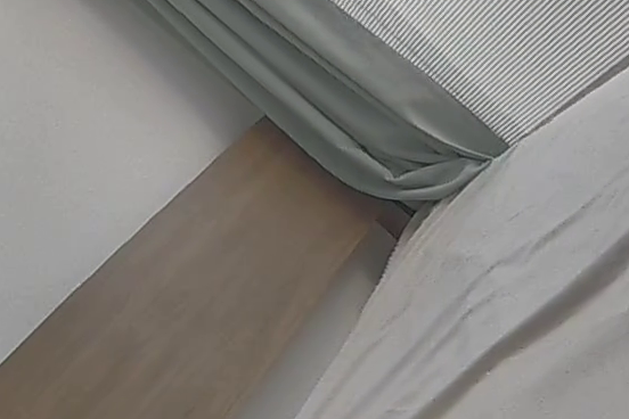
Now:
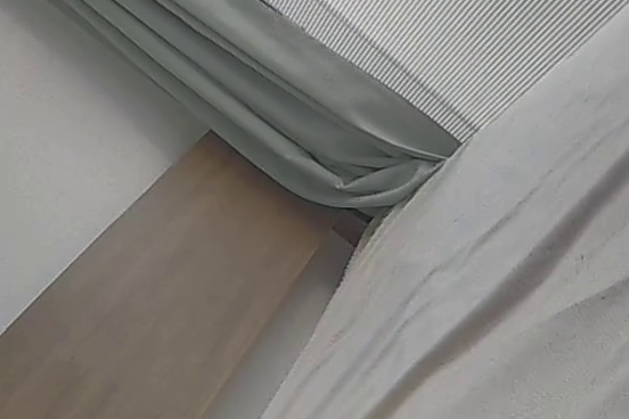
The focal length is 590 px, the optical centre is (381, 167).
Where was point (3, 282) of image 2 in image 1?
[63, 253]
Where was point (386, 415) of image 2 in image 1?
[462, 391]
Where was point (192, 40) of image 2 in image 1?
[253, 28]
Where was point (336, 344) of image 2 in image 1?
[389, 328]
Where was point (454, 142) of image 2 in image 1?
[502, 143]
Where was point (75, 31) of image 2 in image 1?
[133, 11]
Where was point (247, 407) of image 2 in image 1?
[291, 383]
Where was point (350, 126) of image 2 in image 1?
[403, 122]
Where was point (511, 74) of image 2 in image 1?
[559, 81]
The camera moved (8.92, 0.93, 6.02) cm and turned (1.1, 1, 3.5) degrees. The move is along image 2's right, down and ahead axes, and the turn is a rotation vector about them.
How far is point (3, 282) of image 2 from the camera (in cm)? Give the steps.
Match in image 1: (63, 253)
Lens distortion: too large to triangulate
Estimated depth ≈ 104.3 cm
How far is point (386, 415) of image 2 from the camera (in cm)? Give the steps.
Match in image 1: (462, 391)
Lens distortion: too large to triangulate
Estimated depth ≈ 59.0 cm
